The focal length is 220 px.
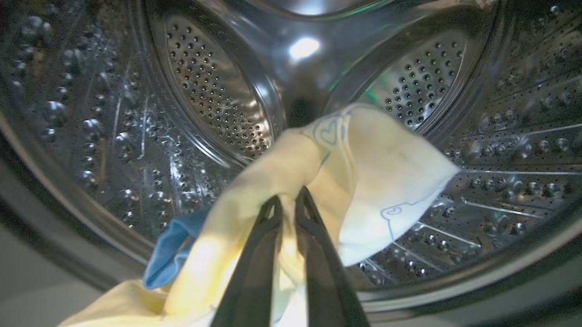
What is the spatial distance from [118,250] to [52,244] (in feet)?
0.144

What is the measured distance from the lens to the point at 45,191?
13.8 centimetres

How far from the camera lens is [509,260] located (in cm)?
12.5

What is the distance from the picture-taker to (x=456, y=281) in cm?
14.3

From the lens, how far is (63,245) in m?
0.141

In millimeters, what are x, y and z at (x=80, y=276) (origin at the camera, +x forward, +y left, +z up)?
(141, 141, -79)

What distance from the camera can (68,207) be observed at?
15.1 centimetres

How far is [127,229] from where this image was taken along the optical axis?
188mm

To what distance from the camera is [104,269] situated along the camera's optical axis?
0.156 m

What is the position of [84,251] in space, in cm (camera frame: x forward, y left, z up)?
(15.1, 14.6, -6.6)

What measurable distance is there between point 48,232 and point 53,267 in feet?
0.075

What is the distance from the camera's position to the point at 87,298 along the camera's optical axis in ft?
0.451

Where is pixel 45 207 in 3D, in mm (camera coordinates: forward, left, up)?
(137, 161, -32)

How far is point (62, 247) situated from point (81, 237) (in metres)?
0.013

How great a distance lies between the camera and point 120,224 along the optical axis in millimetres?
184
